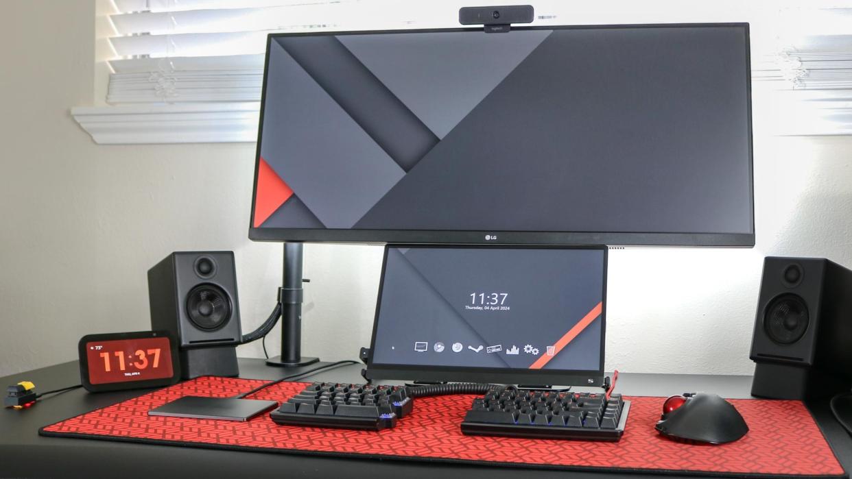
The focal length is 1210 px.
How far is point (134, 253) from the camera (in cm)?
229.6
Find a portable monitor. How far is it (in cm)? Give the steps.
Position in the image: (490, 314)
Opposite edges: (376, 317), (604, 312)
Apparent span = sqrt((604 - 376)^2 + (317 - 312)^2) = 228 px
Real span: about 32.5 cm
Distance from the camera = focal length * real span / apparent span = 1210 * 32.5 / 228 = 172.5 cm
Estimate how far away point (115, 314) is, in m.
2.300
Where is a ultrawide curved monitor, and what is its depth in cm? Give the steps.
Position in the image: (507, 136)
Opposite edges: (259, 140), (750, 133)
Apparent span = sqrt((750 - 259)^2 + (140 - 133)^2) = 491 px
Real span: about 73.8 cm
Distance from the camera = focal length * real span / apparent span = 1210 * 73.8 / 491 = 181.9 cm
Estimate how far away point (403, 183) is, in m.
1.842
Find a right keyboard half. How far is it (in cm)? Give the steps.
Position in the image: (547, 414)
Opposite edges: (467, 414), (625, 416)
Apparent span = sqrt((625 - 467)^2 + (416 - 414)^2) = 158 px
Real span: about 19.8 cm
Distance from the camera = focal length * real span / apparent span = 1210 * 19.8 / 158 = 151.6 cm
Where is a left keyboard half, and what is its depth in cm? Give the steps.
Position in the image: (346, 407)
Opposite edges: (269, 414), (412, 403)
Apparent span = sqrt((412 - 269)^2 + (414 - 403)^2) = 143 px
Real span: about 18.5 cm
Distance from the camera = focal length * real span / apparent span = 1210 * 18.5 / 143 = 156.5 cm
